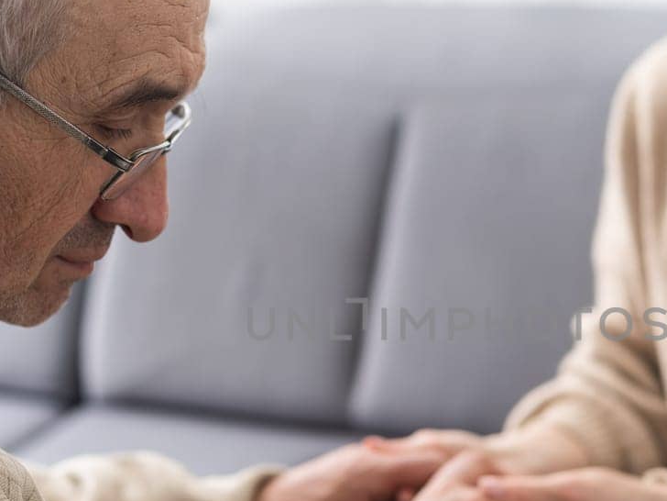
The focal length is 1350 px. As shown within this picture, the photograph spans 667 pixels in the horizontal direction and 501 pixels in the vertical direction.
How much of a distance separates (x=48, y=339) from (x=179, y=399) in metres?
0.27

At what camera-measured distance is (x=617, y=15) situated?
2.23 metres

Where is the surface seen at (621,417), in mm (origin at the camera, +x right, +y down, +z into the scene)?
(325, 187, 1499)

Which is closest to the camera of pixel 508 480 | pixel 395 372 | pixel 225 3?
pixel 508 480

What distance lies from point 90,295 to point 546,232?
819 millimetres

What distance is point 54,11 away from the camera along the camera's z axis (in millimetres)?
848

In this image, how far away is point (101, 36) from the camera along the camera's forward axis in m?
0.86

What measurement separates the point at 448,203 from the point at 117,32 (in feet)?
4.10

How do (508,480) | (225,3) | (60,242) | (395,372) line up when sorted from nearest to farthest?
(60,242)
(508,480)
(395,372)
(225,3)

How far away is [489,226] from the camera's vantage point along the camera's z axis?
2.04 m

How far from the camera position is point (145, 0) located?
0.87 metres

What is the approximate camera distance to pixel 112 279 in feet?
7.48

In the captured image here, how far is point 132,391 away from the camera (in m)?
2.28

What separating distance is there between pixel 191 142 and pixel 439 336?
1.73ft

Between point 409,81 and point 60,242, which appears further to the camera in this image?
point 409,81

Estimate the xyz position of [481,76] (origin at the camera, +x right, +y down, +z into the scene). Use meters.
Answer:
(0.24, -0.28, 2.16)

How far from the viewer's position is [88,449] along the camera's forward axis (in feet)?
7.10

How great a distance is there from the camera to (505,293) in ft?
6.62

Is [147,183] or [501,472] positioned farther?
[501,472]

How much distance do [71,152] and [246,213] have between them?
1289 millimetres

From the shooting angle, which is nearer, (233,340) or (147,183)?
(147,183)

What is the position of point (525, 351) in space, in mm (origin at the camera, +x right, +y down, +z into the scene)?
(288, 152, 2012)

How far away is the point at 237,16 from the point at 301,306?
685 mm
